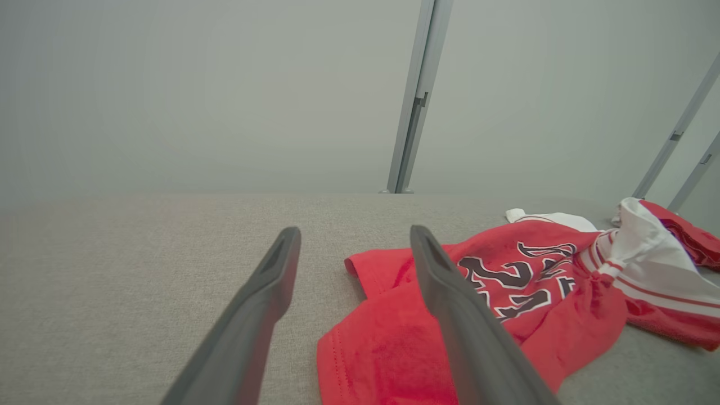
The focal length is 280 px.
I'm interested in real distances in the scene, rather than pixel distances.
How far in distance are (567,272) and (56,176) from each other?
883mm

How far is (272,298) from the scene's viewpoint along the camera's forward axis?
0.249ft

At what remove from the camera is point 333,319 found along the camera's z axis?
21.9 cm

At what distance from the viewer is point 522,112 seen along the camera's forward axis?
0.77 meters

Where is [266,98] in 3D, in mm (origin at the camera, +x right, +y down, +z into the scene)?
(-196, -210, 596)

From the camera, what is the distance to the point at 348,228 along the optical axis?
33.8cm

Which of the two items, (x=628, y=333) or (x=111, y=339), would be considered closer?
(x=111, y=339)

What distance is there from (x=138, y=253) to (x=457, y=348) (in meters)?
0.31

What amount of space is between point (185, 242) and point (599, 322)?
15.19 inches

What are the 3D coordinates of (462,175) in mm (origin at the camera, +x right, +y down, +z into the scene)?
(310, -64, 832)

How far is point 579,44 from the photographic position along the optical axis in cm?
69.8

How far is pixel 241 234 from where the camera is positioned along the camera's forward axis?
0.31 meters

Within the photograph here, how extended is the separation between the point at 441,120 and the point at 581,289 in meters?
0.57

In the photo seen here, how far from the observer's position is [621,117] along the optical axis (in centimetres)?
83.2

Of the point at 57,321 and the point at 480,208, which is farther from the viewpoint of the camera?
the point at 480,208

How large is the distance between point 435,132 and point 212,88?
0.54m

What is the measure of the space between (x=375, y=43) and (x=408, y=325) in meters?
0.59

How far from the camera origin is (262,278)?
0.08 meters

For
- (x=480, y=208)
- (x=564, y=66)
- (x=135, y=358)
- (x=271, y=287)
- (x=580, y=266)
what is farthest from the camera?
(x=564, y=66)

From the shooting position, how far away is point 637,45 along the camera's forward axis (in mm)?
726

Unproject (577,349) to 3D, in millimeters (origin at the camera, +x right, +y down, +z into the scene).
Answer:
(165, 114, 203)

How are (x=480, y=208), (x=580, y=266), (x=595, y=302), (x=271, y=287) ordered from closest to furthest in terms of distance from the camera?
(x=271, y=287) < (x=595, y=302) < (x=580, y=266) < (x=480, y=208)
